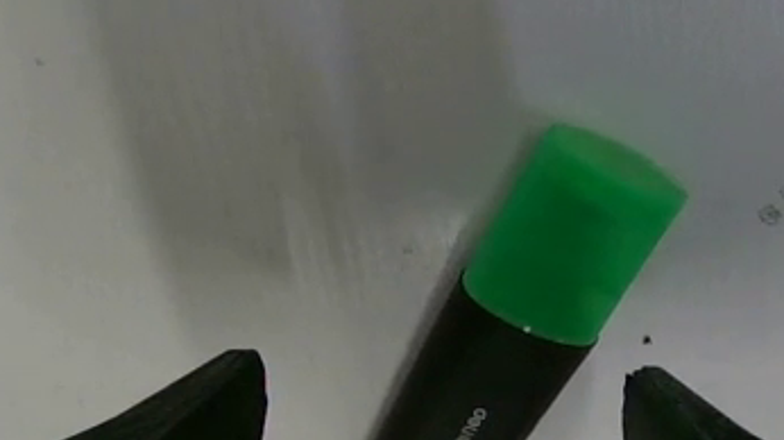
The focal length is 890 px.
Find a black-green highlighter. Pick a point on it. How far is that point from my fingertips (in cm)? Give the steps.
Where the fingertips would meet: pixel (439, 380), depth ≈ 14.9 cm
Black-green highlighter: pixel (590, 209), depth ≈ 14.3 cm
Ahead = object depth - fingertip depth = 14.3 - 14.9 = -0.6 cm
Right of the fingertips ≈ 2.4 cm
Down from the fingertips ≈ -2.8 cm
Straight-line distance = √(ahead² + right² + down²) = √((-0.6)² + 2.4² + (-2.8)²) = 3.7 cm
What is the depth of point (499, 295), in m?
0.151
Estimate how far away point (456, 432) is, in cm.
16.8
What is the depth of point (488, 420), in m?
0.165
